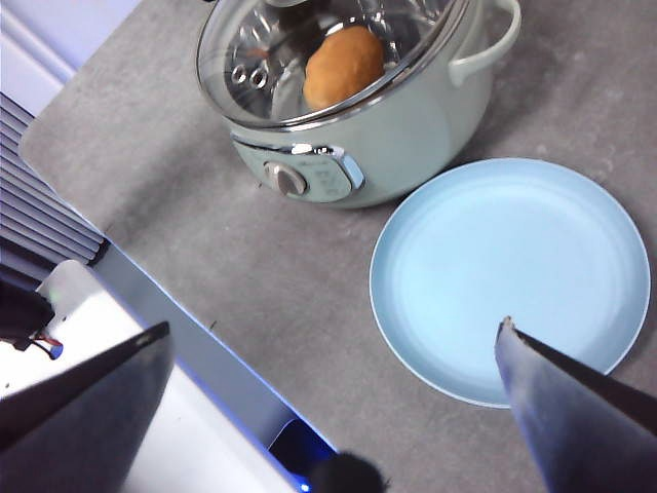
Is the plate at x=510, y=272 inside 200 mm of the manipulator's finger tips? no
Within 50 mm, is the end effector aimed at the orange-brown potato at x=342, y=64? no
Quick check: fingertips to the orange-brown potato at x=342, y=64, along the approach axis, how far? Close to 307 mm.
